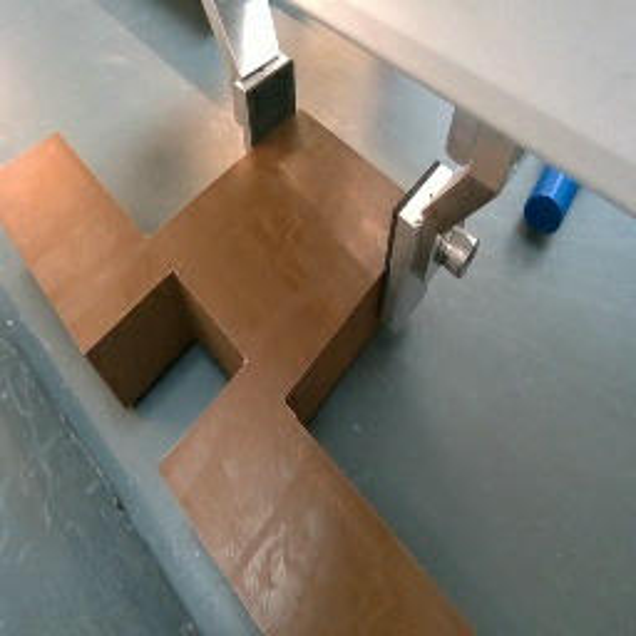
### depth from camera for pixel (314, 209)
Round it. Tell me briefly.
Maybe 14 cm.

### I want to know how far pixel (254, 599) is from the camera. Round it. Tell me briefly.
9 cm from the camera.

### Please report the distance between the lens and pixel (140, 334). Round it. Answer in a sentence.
I'd say 13 cm.

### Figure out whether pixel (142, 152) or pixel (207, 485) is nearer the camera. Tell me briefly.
Looks like pixel (207, 485).

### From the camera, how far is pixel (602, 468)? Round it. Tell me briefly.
Somewhere near 13 cm.

